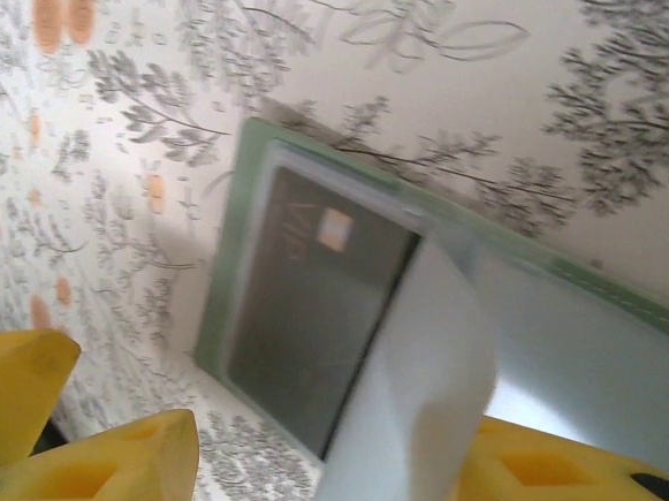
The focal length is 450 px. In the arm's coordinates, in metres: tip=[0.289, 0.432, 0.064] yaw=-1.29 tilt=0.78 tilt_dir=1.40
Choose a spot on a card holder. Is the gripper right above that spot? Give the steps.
Card holder: at (220, 282)
Where the gripper would land: (419, 362)
Offset right in the picture ~ -0.075 m
Offset up in the picture ~ 0.017 m
Picture right, in the arm's axes = (cos(yaw), sin(yaw)) = (cos(-1.29), sin(-1.29)) = (0.277, -0.961)
Picture up, in the arm's axes = (-sin(yaw), cos(yaw)) = (0.961, 0.277)
Move = offset right * picture right + offset up * picture up = -0.075 * (0.277, -0.961) + 0.017 * (0.961, 0.277) = (-0.004, 0.077) m
New position = tip + move = (0.289, 0.432) + (-0.004, 0.077) = (0.285, 0.509) m
Length of the move = sqrt((-0.004)**2 + 0.077**2) = 0.077 m
Lined up (within 0.02 m)? 0.077 >= 0.02, so no
